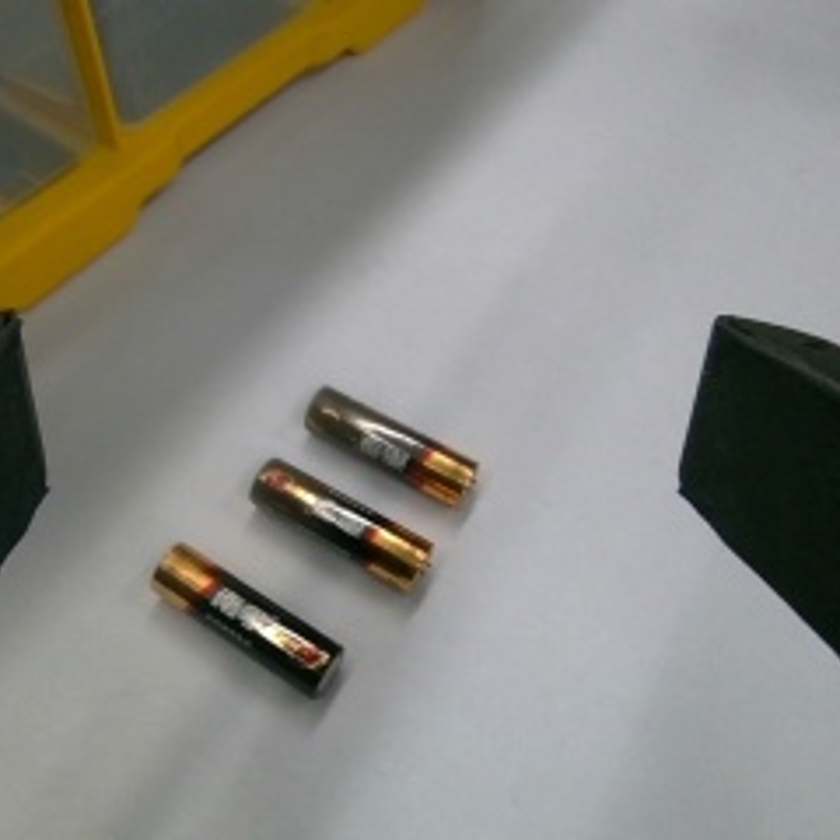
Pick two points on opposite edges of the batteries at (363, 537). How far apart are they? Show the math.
Real size: about 5.0 cm
Opposite edges: (255, 477), (426, 572)
Apparent size = sqrt((426 - 255)^2 + (572 - 477)^2) = 196 px
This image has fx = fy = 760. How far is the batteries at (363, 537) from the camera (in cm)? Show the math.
Distance from the camera = focal length * real size / apparent size = 760 * 5.0 / 196 = 19.4 cm
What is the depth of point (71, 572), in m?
0.198
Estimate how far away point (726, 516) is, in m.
0.090
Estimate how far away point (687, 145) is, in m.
0.297
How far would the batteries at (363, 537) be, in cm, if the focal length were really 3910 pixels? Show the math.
Distance from the camera = focal length * real size / apparent size = 3910 * 5.0 / 196 = 99.7 cm
